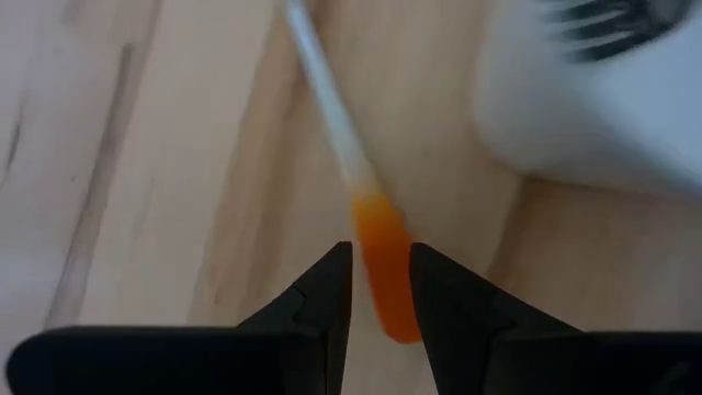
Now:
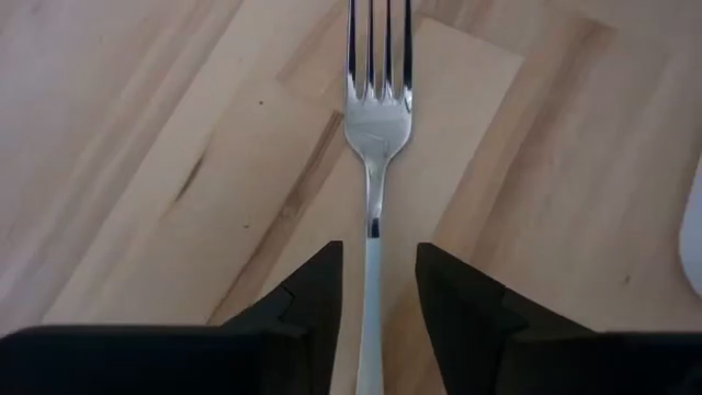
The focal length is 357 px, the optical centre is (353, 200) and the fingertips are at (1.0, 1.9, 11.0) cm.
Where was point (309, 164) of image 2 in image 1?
[113, 104]
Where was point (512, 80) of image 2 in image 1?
out of view
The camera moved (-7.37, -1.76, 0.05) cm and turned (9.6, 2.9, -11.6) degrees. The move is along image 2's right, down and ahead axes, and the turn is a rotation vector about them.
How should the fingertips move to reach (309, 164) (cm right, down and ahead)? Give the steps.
Same point in image 1: (113, 104)
Lens distortion: small
Corrected for the turn = (113, 104) rotated by (-9.6, -2.9, 11.6) degrees = (115, 116)
Parallax in x = 115 - 309 = -194 px
Pixels from centre = 115 - 353 = -238 px
Depth = (focal length * move right - pixels from centre * move ahead) / parallax = (357 * (-7.37) - (-238) * 0.05) / (-194) = (-2631.09 - (-11.9)) / (-194) = -2619.19 / (-194) = 13.5 cm
Right of the camera = (x - centre x) * depth / focal length = (309 - 353) * 13.5 / 357 = -1.7 cm
Down from the camera = (y - centre y) * depth / focal length = (164 - 200) * 13.5 / 357 = -1.4 cm
Offset = (right, down, depth) - fingertips = (-1.7, -1.4, 13.5) - (1.0, 1.9, 11.0) = (-2.7, -3.3, 2.5) cm
Would closing now pinch that exact spot? no
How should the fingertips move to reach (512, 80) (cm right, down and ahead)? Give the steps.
Same point in image 1: out of view, so can't triangulate
Depth by eye: about 13.1 cm
Right of the camera = (x - centre x) * depth / focal length = (512 - 353) * 13.1 / 357 = 5.8 cm
Down from the camera = (y - centre y) * depth / focal length = (80 - 200) * 13.1 / 357 = -4.4 cm
Offset = (right, down, depth) - fingertips = (5.8, -4.4, 13.1) - (1.0, 1.9, 11.0) = (4.8, -6.3, 2.1) cm
Would closing now pinch that exact spot? no
